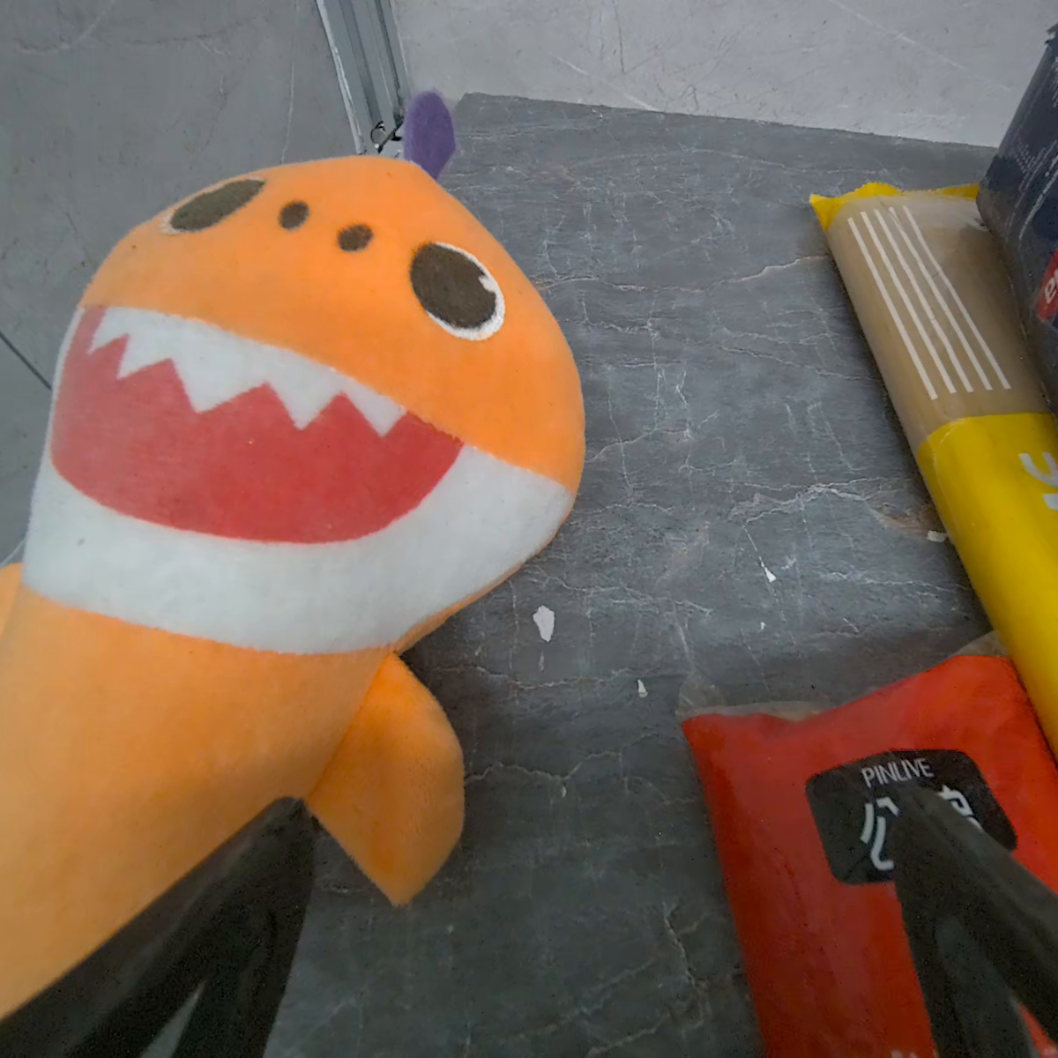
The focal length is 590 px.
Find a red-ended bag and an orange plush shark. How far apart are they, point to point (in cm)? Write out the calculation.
Red-ended bag: pixel (801, 780), depth ≈ 12.8 cm
Orange plush shark: pixel (314, 460), depth ≈ 10.9 cm
Offset in the image plane ≈ 11.5 cm
Depth offset = 12.8 - 10.9 = 1.9 cm
Total distance = √(offset in the image plane² + depth offset²) = √(11.5² + 1.9²) = 11.7 cm
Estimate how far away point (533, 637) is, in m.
0.17
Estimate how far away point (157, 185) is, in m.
0.28
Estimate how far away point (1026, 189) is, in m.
0.20
